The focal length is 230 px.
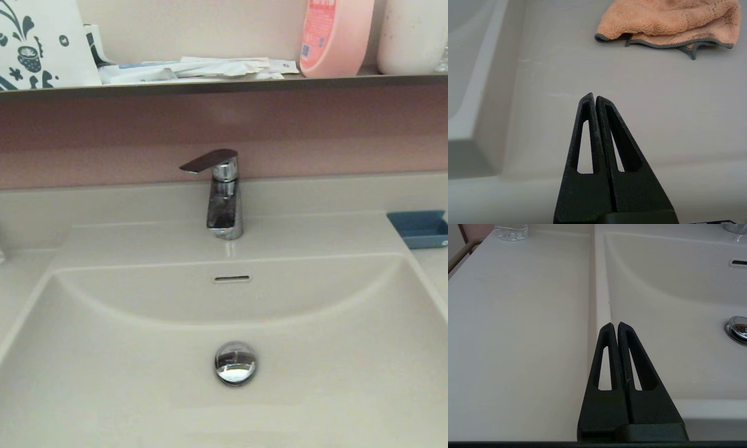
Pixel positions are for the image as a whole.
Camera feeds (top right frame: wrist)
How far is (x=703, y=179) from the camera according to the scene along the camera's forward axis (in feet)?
0.637

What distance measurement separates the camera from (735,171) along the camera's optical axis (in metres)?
0.198

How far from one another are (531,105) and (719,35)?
0.234 meters

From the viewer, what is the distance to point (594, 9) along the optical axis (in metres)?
0.347

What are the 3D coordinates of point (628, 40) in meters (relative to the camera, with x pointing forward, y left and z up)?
(0.299, -0.039, 0.093)

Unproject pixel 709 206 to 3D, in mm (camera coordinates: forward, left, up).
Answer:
(192, -91, -77)

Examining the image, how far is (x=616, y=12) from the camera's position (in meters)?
0.305

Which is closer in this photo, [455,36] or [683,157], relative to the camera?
[683,157]

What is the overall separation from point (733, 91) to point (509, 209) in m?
0.252

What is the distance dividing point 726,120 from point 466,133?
234 mm

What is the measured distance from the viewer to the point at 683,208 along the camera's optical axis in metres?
0.189

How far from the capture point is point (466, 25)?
1.177ft

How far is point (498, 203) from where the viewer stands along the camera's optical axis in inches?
7.09

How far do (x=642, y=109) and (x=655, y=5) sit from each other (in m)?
0.179

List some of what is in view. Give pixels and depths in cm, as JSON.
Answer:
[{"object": "towel", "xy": [667, 15], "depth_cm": 28.9}]

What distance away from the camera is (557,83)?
0.254 metres

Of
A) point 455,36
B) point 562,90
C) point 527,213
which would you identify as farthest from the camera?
point 455,36

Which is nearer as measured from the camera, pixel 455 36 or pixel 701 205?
pixel 701 205
